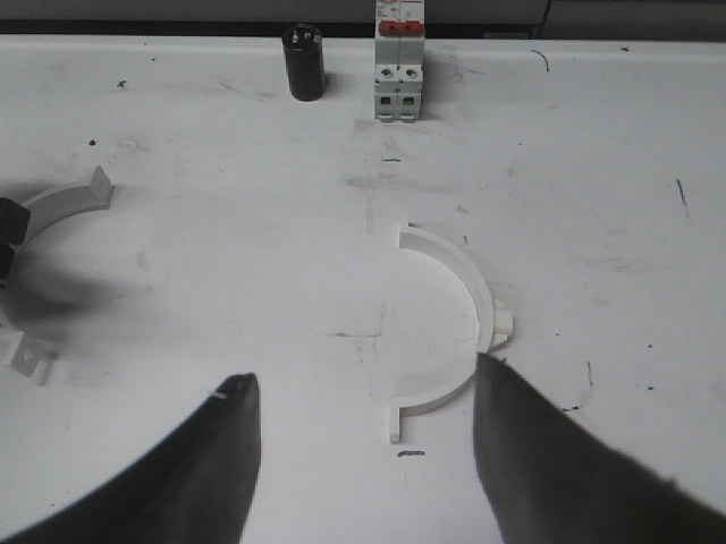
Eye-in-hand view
In this photo, of point 643,445 and point 627,164, the more distant one is point 627,164.
In this photo, of point 463,69 and point 689,272, the more distant one is point 463,69.
In this photo, of point 440,426 and point 406,134, the more distant one is point 406,134.
The straight-line distance between point 406,134 and point 643,445 is 267 mm.
Point 208,248 lies at roughly 390 mm from the camera.
Taking depth into account, point 689,272 and point 440,426 are 198 mm apart.
Point 627,164 and point 463,69 are 153 mm apart.
